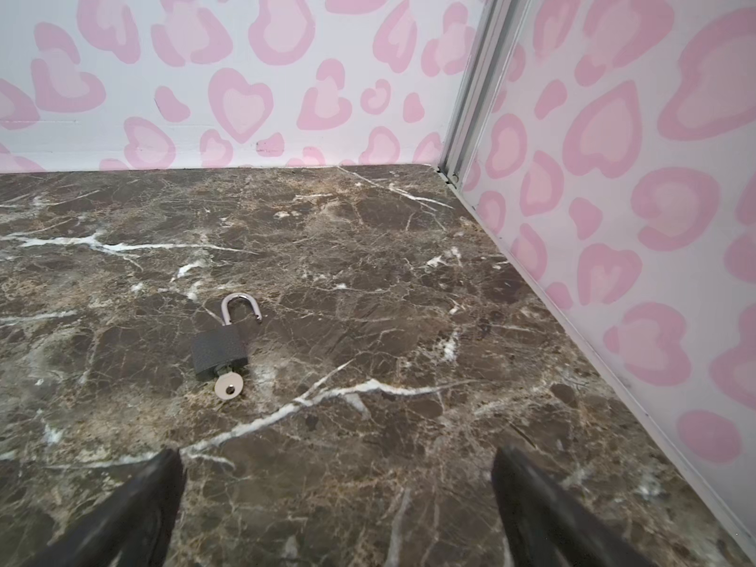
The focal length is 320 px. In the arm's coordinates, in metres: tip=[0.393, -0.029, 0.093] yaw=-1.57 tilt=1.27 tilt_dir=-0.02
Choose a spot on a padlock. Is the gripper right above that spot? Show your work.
Padlock: pixel (217, 347)
Spot straight below the gripper: (323, 533)
Error right in the picture ≈ -0.071 m
Error up in the picture ≈ 0.090 m
Picture right, in the arm's axes = (cos(yaw), sin(yaw)) = (cos(-1.57), sin(-1.57)) = (0.001, -1.000)
Picture up, in the arm's axes = (-sin(yaw), cos(yaw)) = (1.000, 0.001)
Move = error right × picture right + error up × picture up = -0.071 × (0.001, -1.000) + 0.090 × (1.000, 0.001) = (0.090, 0.071) m
Goal = tip + move = (0.393, -0.029) + (0.090, 0.071) = (0.483, 0.042) m
Distance to move = √(0.090² + 0.071²) = 0.115 m
Lined up (within 0.02 m)? 0.115 ≥ 0.02, so no
